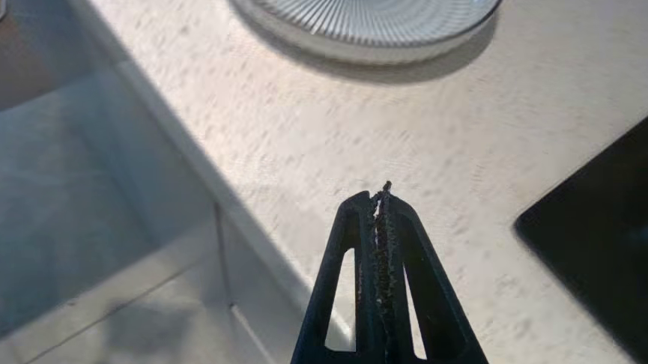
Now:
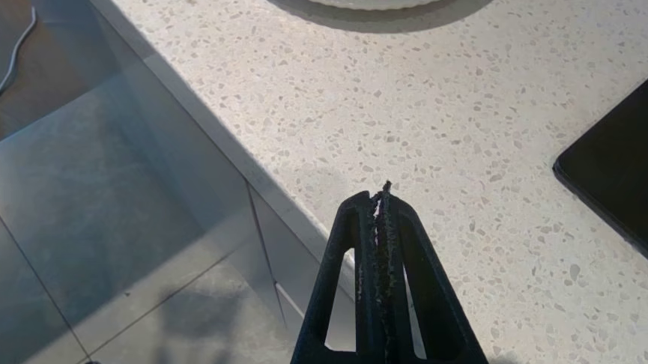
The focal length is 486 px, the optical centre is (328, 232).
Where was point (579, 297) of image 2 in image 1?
[529, 350]
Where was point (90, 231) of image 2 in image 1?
[39, 235]
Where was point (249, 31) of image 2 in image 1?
[239, 66]
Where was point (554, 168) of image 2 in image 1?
[515, 226]
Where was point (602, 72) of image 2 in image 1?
[561, 142]
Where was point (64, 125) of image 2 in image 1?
[24, 123]
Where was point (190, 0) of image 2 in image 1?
[183, 30]
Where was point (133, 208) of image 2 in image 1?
[88, 215]
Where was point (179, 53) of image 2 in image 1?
[168, 80]
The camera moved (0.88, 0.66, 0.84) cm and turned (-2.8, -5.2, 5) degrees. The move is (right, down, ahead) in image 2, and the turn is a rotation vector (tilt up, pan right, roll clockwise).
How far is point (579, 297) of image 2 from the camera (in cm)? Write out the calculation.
Same point in image 1: (529, 350)
Lens distortion: small
With the camera's turn undone = (529, 350) rotated by (2.8, 5.2, -5) degrees = (589, 309)
Shift in y = 309 - 297 = 12 px
Pixels from centre = 309 - 232 = 77 px
Depth = (focal length * move down - pixels from centre * move ahead) / shift = (486 * 0.66 - 77 * 0.84) / 12 = (320.76 - 64.68) / 12 = 256.08 / 12 = 21.3 cm
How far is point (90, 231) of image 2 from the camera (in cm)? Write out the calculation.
Same point in image 1: (39, 235)
Lens distortion: small
With the camera's turn undone = (39, 235) rotated by (2.8, 5.2, -5) degrees = (96, 234)
Shift in x = 96 - 90 = 6 px, too small to triangulate
Estimated depth: about 106.5 cm
